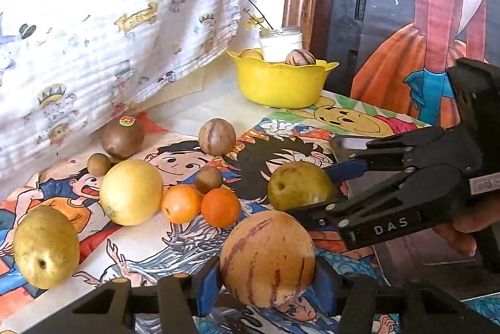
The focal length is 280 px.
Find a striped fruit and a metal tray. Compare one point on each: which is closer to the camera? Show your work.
Striped fruit: at (267, 257), depth ≈ 12.1 cm
Metal tray: at (418, 256), depth ≈ 22.4 cm
Compare the depths: 12.1 < 22.4
Closer: striped fruit
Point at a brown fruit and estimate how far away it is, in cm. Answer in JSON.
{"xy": [122, 136], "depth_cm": 29.4}
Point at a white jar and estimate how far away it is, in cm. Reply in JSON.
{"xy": [277, 44], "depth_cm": 44.9}
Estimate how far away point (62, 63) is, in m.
0.195
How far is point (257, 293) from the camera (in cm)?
12.3
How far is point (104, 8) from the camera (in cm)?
20.8
